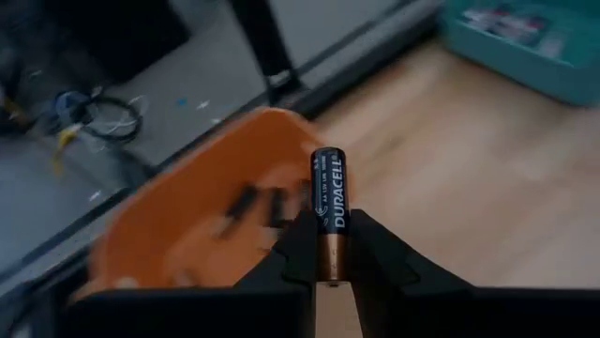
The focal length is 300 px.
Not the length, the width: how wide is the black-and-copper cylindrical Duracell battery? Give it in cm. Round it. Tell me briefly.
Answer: Maybe 1 centimeter.
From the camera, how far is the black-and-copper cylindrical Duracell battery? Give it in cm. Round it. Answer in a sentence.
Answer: The camera is 10 centimeters from the black-and-copper cylindrical Duracell battery.
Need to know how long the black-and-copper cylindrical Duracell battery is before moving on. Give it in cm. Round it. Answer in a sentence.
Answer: It measures roughly 5 centimeters.
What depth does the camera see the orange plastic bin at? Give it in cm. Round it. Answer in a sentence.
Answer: It's 23 centimeters away.
